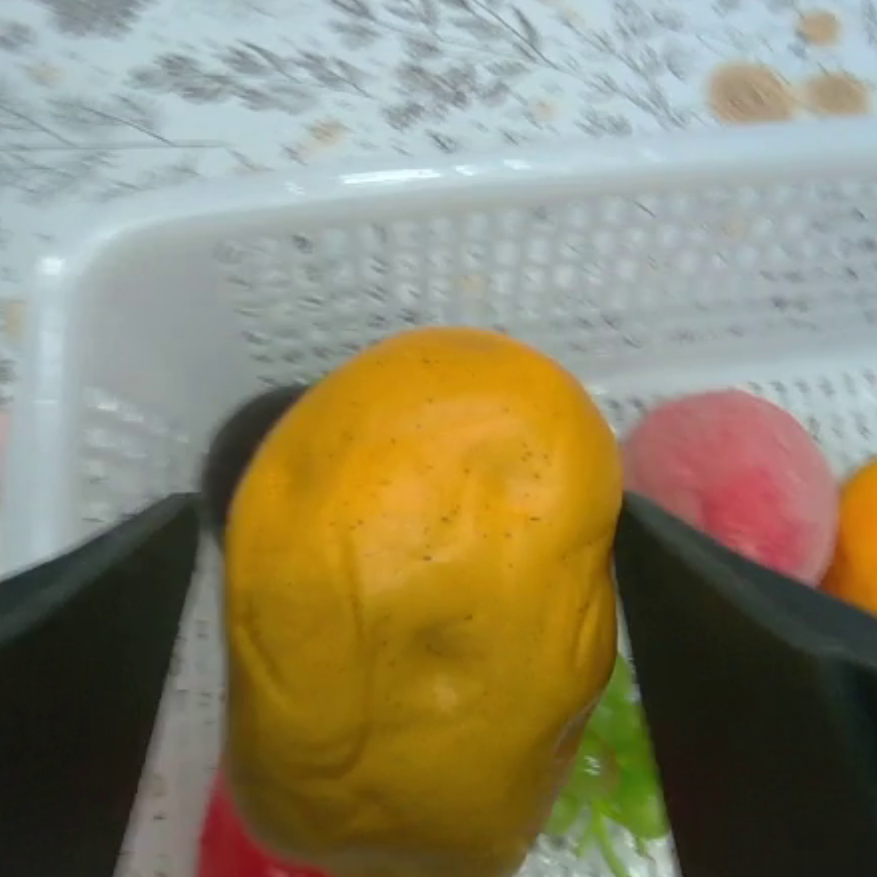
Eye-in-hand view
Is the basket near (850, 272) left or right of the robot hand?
right
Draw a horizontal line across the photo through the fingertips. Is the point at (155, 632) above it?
no
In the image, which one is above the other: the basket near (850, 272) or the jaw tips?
the basket near (850, 272)
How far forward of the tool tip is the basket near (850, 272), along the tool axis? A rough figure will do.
about 14 cm
